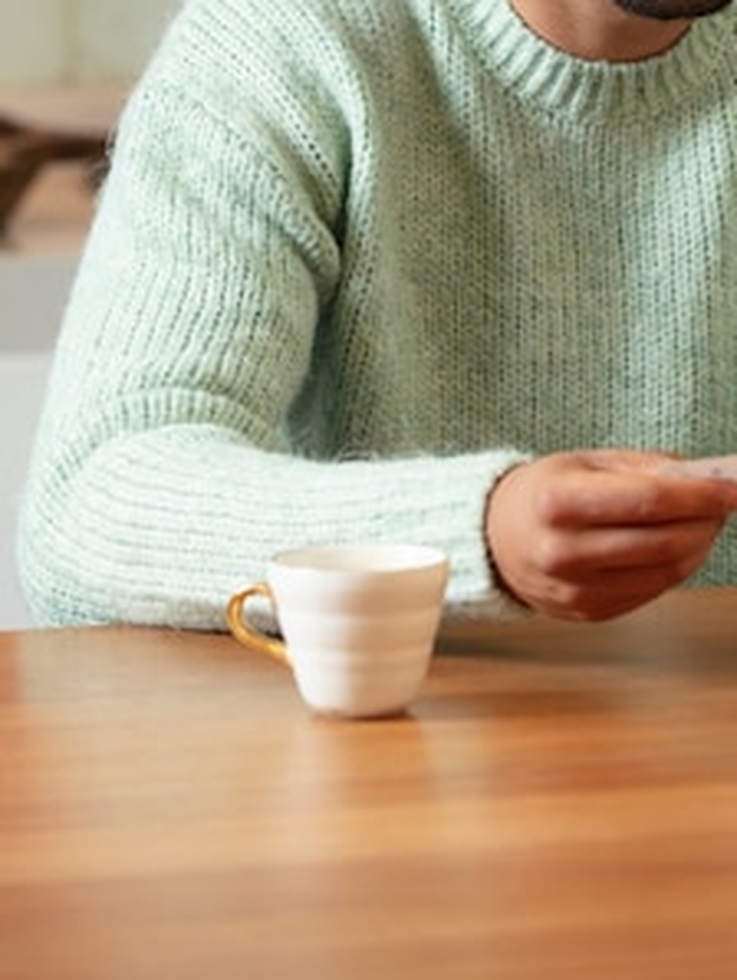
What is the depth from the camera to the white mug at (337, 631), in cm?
215.3
